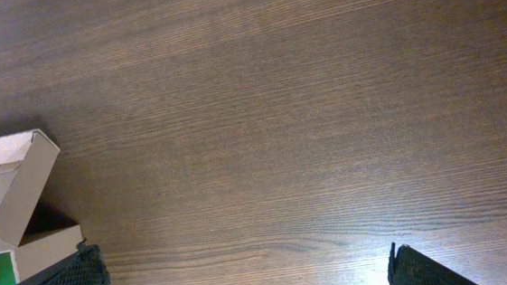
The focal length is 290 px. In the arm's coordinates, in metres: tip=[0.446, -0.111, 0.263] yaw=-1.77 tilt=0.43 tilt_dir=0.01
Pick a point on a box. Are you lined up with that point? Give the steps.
Box: at (8, 162)
Spot straight below the gripper: (271, 180)
Error right in the picture ≈ -0.351 m
Error up in the picture ≈ 0.018 m
Picture right, in the arm's axes = (cos(yaw), sin(yaw)) = (cos(-1.77), sin(-1.77)) = (-0.198, -0.980)
Picture up, in the arm's axes = (-sin(yaw), cos(yaw)) = (0.980, -0.198)
Move = error right × picture right + error up × picture up = -0.351 × (-0.198, -0.980) + 0.018 × (0.980, -0.198) = (0.087, 0.340) m
Target = tip + move = (0.446, -0.111) + (0.087, 0.340) = (0.533, 0.229) m
Length of the move = √(0.087² + 0.340²) = 0.351 m
Lined up (within 0.02 m)? 0.351 ≥ 0.02, so no
